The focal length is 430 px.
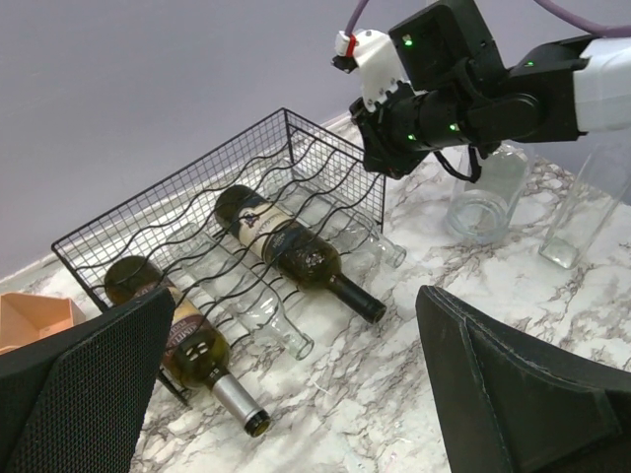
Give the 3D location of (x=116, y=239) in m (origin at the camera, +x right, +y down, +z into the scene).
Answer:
(-0.322, 0.006, 0.688)

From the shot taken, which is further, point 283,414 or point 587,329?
point 587,329

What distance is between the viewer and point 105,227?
27.58 inches

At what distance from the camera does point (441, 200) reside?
0.707 m

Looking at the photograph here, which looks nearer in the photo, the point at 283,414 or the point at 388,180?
the point at 283,414

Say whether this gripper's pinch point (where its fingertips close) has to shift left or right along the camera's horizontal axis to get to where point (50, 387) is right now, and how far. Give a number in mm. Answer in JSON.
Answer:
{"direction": "left", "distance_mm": 42}

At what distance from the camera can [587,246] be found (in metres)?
0.597

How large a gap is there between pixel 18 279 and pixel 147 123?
1.022ft

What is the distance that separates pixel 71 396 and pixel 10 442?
0.017 meters

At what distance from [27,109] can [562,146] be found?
2.751 ft

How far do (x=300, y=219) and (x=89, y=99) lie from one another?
13.54 inches

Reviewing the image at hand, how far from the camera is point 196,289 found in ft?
2.016

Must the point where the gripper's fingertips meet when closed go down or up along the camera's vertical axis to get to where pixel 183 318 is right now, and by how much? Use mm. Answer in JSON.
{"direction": "down", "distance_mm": 76}

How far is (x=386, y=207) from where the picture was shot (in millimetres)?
704

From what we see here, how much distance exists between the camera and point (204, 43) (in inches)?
24.65

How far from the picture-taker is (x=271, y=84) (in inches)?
29.19

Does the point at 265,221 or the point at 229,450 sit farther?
the point at 265,221

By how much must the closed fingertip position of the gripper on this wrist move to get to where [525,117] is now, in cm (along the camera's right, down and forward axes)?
(16.7, -11.1, 17.5)

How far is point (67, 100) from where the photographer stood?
556 mm

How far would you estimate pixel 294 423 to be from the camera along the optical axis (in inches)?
19.11

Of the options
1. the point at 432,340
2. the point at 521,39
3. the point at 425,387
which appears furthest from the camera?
the point at 521,39

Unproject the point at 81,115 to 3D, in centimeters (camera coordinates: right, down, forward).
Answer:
(-31.9, -16.4, 57.8)

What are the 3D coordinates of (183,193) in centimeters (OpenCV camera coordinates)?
(-23.1, -7.5, 75.1)

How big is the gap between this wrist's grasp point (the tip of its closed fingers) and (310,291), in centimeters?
41.8

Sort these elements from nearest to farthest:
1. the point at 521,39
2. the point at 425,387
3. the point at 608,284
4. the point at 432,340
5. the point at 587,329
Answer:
1. the point at 432,340
2. the point at 425,387
3. the point at 587,329
4. the point at 608,284
5. the point at 521,39

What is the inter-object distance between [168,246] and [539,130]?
0.536 meters

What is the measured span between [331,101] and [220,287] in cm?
45.3
